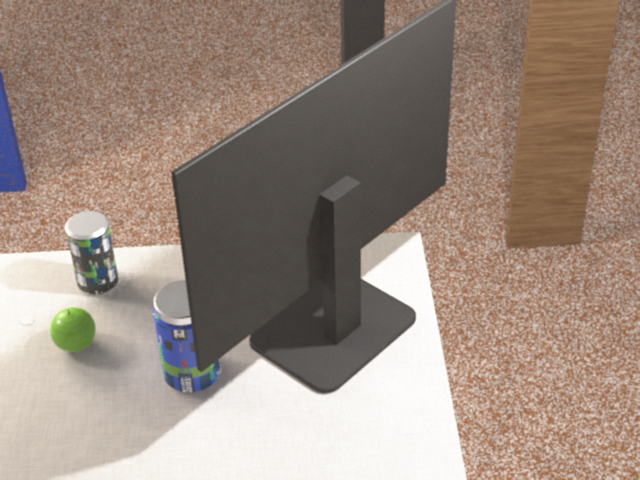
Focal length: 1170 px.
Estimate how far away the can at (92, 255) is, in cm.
183.3
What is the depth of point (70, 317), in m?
1.709
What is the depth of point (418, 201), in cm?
178.3
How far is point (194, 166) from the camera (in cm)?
134.1
